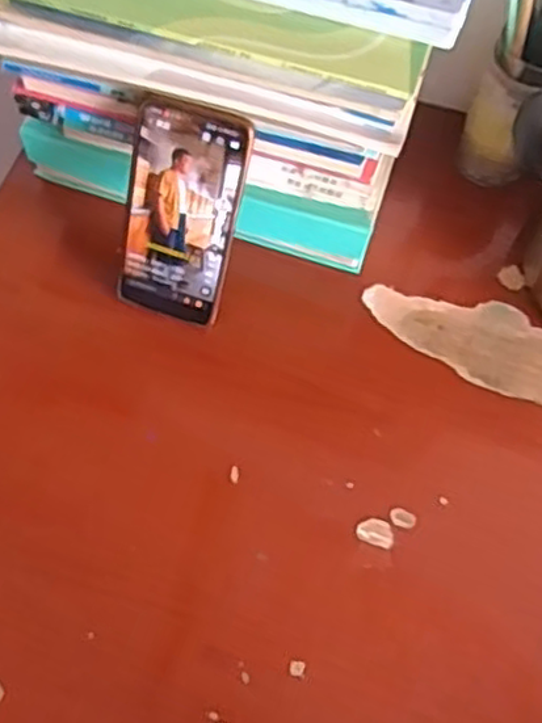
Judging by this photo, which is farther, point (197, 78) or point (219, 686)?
point (219, 686)

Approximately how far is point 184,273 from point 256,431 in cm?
12.2

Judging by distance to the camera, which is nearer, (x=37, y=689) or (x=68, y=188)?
(x=37, y=689)

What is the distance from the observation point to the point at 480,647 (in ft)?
1.75

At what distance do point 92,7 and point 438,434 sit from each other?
36.3cm

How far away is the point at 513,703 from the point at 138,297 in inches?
14.08

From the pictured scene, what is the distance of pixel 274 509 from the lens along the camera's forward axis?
1.803ft

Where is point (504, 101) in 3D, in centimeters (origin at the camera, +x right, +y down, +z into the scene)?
(16.8, -18.8, 58.0)

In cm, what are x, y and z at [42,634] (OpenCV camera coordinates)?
(-14.5, 17.1, 51.6)

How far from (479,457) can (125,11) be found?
37.6 centimetres

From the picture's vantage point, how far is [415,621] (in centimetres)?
53.6

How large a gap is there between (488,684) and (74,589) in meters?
0.26

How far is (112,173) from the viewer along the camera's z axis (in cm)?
62.1

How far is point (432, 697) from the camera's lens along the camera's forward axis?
51.9 centimetres

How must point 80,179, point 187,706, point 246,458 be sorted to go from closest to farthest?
1. point 187,706
2. point 246,458
3. point 80,179

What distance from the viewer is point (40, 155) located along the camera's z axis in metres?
0.61

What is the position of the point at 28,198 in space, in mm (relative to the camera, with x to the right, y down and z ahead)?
(-202, -135, 647)

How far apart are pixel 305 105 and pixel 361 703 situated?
1.173 ft

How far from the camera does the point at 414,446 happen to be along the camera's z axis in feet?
1.89

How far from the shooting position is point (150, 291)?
0.58 m

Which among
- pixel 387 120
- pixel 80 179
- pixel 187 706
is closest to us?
pixel 387 120

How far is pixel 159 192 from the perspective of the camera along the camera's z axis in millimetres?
531

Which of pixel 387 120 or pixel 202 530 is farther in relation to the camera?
pixel 202 530
